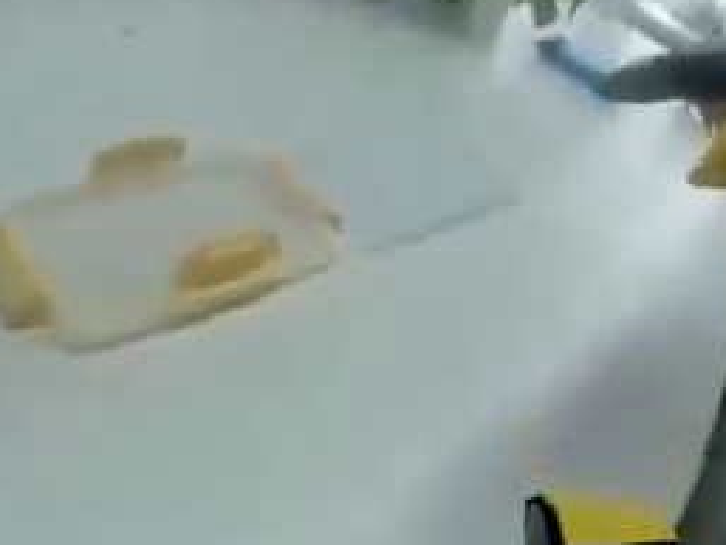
the white table at x=114, y=484 observed depth: 0.204 meters
pixel x=233, y=77 vs pixel x=60, y=69 closest: Pixel x=60, y=69
the container at x=151, y=241 depth value: 0.305 meters
pixel x=156, y=362 distance from viewpoint: 0.252 meters
sensor-to-pixel x=156, y=156 distance: 0.331 meters
pixel x=645, y=266 distance from lens: 0.482 meters
pixel x=114, y=382 depth (from camera): 0.237 meters
